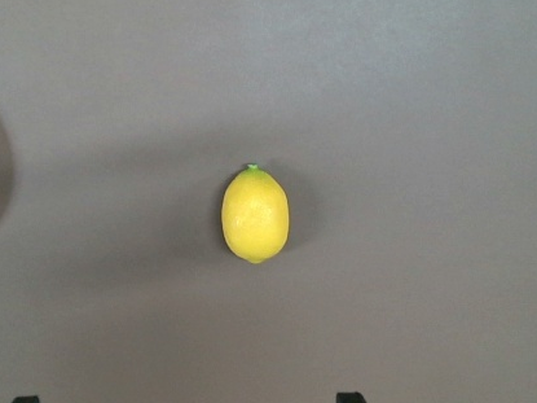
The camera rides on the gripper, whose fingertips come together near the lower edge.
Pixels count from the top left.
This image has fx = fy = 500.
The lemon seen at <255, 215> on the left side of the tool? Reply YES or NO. NO
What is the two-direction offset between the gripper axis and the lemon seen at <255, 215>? right by 4.2 centimetres, then up by 3.0 centimetres
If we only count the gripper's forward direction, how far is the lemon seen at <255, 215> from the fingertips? 28.0 centimetres
